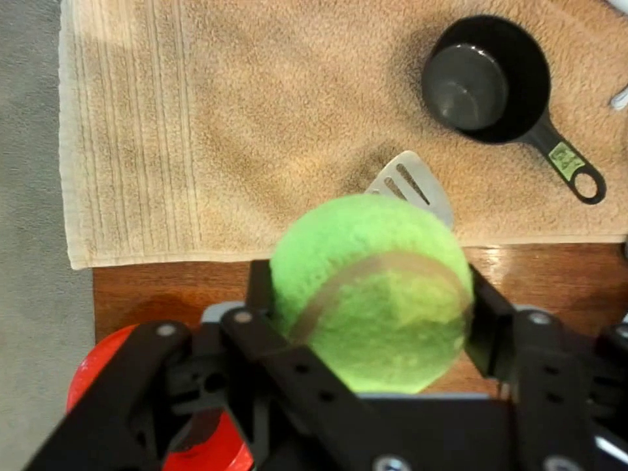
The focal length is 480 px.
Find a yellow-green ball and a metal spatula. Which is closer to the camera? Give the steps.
Yellow-green ball: pixel (386, 337), depth ≈ 13.7 cm
Metal spatula: pixel (406, 182), depth ≈ 35.6 cm
Depths: 13.7 < 35.6
Closer to the camera: yellow-green ball
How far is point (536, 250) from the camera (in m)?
0.393
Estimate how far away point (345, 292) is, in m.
0.135
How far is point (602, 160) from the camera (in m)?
0.375
